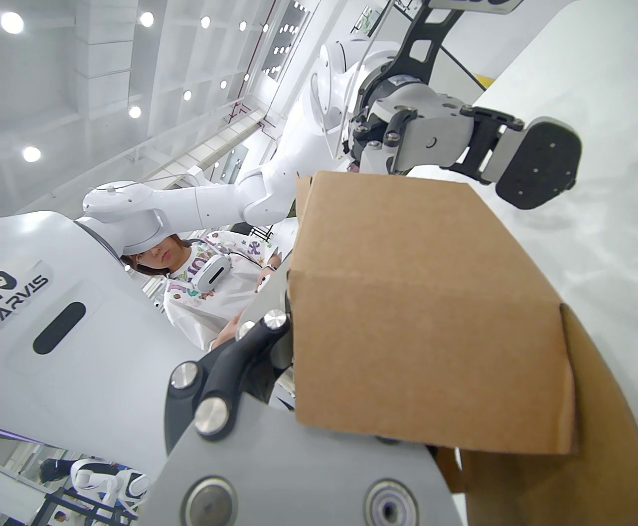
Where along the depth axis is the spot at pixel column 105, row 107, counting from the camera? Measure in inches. ~149 inches
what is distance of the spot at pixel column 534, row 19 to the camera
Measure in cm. ~112 centimeters
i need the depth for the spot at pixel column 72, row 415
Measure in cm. ~27 centimeters
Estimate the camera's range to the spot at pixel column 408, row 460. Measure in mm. ~53 millimeters
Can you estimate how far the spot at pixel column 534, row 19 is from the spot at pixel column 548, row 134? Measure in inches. ~75 inches
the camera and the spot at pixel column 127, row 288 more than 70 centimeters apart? no
